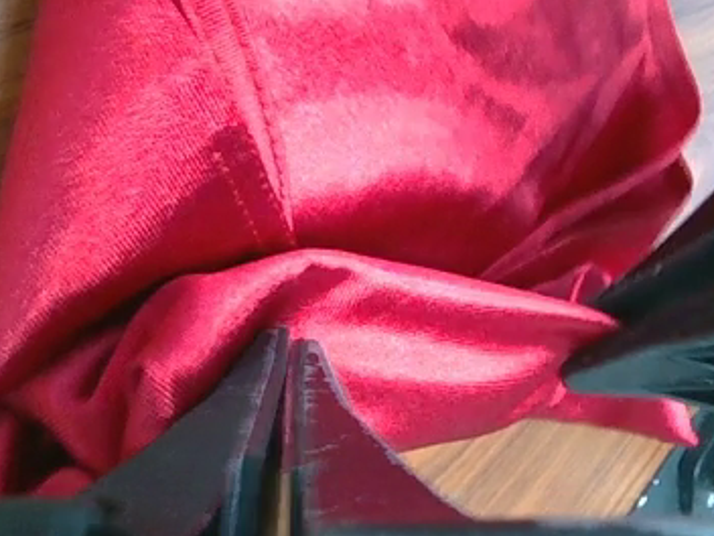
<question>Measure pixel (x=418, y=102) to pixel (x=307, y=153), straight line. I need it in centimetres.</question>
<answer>3.9 cm</answer>
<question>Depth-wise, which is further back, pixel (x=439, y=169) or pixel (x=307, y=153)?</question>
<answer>pixel (x=439, y=169)</answer>
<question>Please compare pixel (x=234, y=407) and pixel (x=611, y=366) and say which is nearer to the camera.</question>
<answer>pixel (x=234, y=407)</answer>
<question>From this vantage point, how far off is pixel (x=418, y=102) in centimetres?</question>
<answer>18.5 cm</answer>
